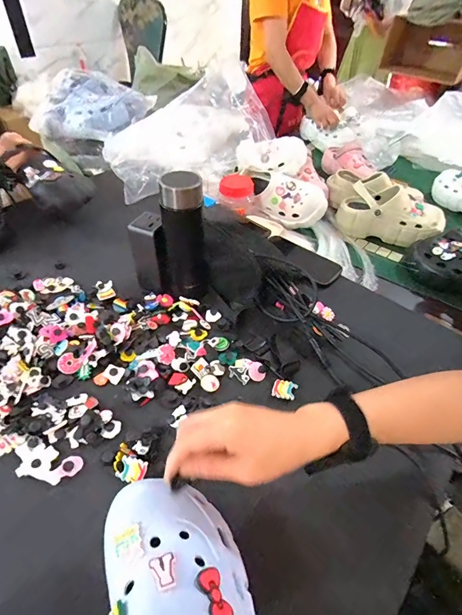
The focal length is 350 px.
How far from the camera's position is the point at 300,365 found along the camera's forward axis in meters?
0.50

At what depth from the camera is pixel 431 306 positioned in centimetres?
76.2

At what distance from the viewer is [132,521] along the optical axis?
29.6 cm

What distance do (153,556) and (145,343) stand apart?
269mm

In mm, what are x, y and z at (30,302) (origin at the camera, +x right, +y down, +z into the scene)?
(-324, -8, 568)

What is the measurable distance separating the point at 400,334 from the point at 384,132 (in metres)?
1.13

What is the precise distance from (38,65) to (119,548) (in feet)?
9.27

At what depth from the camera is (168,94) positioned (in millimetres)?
2169

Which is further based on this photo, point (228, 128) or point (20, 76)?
point (20, 76)

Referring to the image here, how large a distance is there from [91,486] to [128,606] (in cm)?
16.6

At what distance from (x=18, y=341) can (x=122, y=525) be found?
1.081 feet

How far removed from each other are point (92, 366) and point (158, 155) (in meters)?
0.62

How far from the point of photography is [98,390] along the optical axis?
470 mm

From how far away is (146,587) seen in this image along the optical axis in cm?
25.4

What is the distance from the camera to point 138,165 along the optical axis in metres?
0.86

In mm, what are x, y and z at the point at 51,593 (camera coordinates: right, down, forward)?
(-163, 261, 325)

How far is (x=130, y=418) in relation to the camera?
1.451 feet

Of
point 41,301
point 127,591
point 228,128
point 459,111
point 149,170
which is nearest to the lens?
point 127,591

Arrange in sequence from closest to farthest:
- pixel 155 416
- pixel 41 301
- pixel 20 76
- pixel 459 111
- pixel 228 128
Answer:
1. pixel 155 416
2. pixel 41 301
3. pixel 228 128
4. pixel 459 111
5. pixel 20 76

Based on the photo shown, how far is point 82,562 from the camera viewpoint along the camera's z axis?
34.6 cm

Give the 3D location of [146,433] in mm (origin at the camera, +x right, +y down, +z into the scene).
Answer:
(-103, 153, 427)

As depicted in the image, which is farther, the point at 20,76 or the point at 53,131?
the point at 20,76

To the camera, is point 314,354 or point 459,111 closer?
point 314,354
